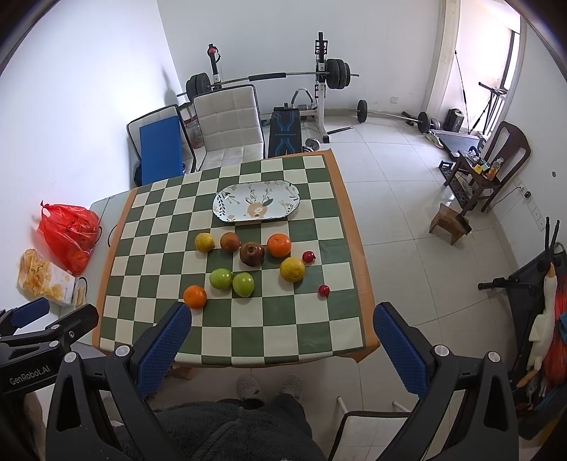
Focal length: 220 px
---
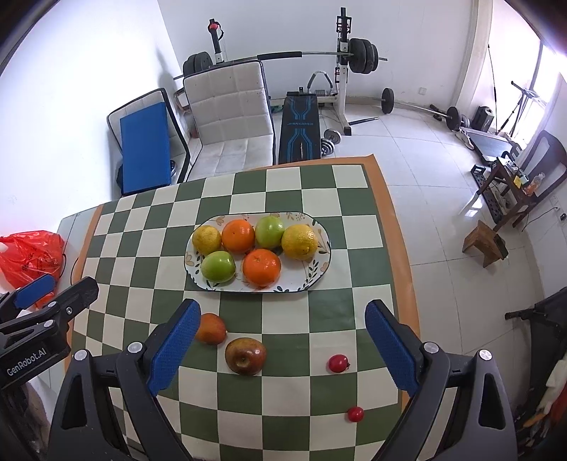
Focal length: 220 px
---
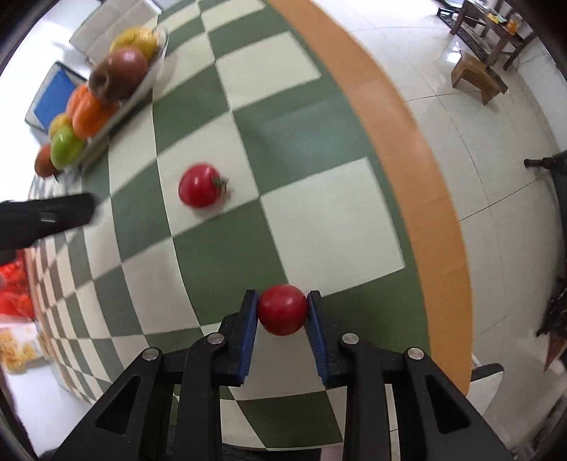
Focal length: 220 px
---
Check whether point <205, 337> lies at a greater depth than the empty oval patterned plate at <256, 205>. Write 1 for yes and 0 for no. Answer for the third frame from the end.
0
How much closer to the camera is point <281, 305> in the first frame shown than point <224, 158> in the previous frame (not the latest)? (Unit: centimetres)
47
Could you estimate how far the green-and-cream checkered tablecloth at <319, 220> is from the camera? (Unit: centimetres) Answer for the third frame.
14
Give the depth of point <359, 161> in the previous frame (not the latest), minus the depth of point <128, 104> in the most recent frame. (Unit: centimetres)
34
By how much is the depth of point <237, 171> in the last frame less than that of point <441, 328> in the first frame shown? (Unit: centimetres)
84
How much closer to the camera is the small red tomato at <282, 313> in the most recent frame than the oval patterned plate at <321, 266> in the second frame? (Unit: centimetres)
25
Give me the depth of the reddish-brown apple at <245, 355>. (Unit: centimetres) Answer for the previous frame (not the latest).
27
